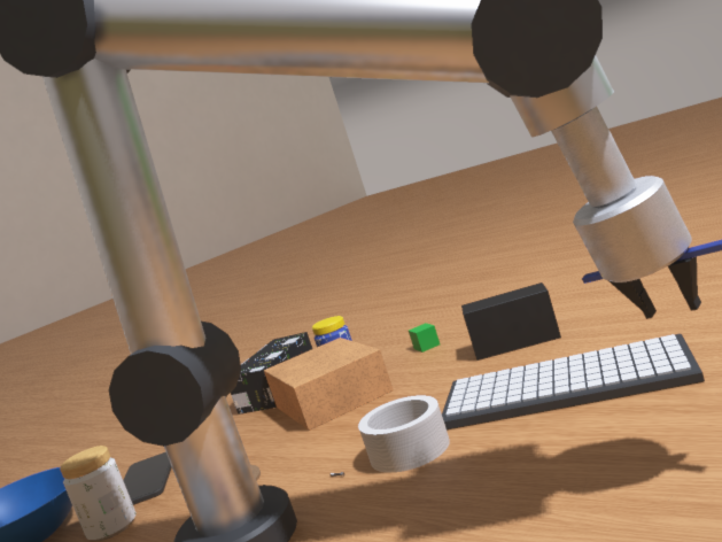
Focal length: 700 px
- Kindly provide the distance between the jar @ [98, 493] and the phone @ [147, 478]. I need it in centimeters. Number only.
= 15.4
- As seen in the photo, which lies farther from the camera: the jar @ [98, 493] or the box @ [328, 381]?
= box
- For this photo, is the phone @ [147, 478] or the surface at [122, 518] closer to the camera?
= surface at [122, 518]
- The surface at [581, 9] or the surface at [227, 481], farther from camera?
= surface at [227, 481]
- Is the surface at [442, 475] nearer the camera than the surface at [54, 521], or is it the reverse?
= surface at [442, 475]
- 240 cm: is the surface at [271, 347] farther than that from the camera?
= no
